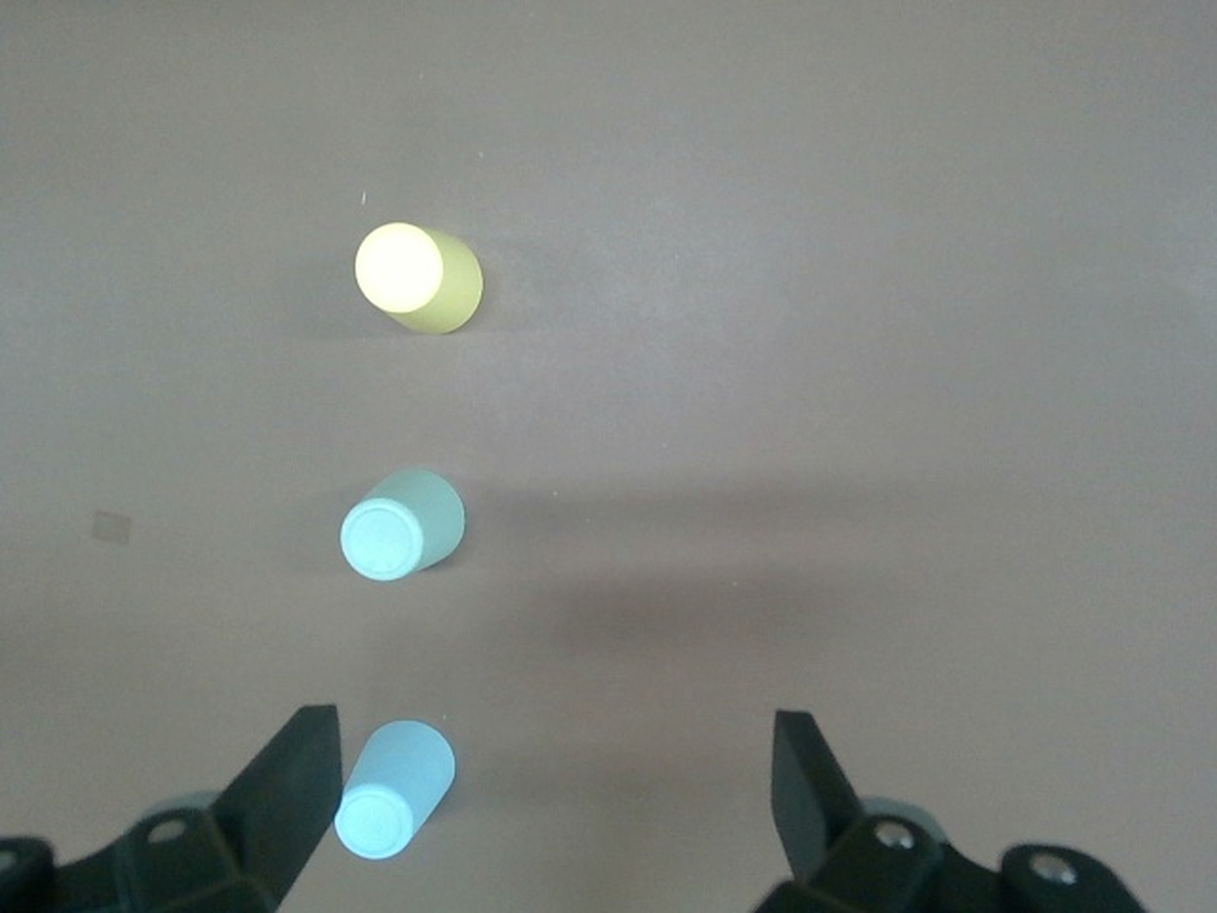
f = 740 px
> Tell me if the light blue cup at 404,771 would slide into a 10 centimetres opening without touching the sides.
yes
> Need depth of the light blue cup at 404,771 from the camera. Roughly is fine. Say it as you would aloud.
fifty-four centimetres
